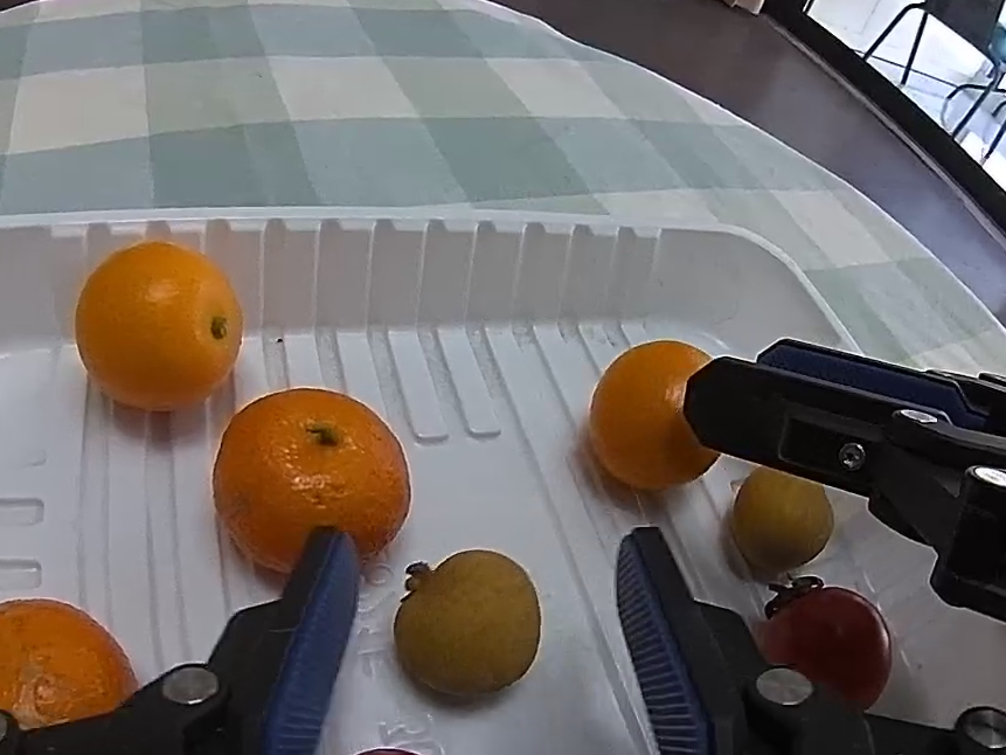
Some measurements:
Q1. How wide is the brownish-green fruit seen at [464, 615] from the gripper's point of view?
A1. 1.1 inches

Q2. Looking at this photo, what's the depth of the brownish-green fruit seen at [464, 615]?
A2. Roughly 5.2 inches.

Q3. How far back from the lens is the green-and-white checked cloth?
A3. Roughly 10.5 inches from the viewpoint.

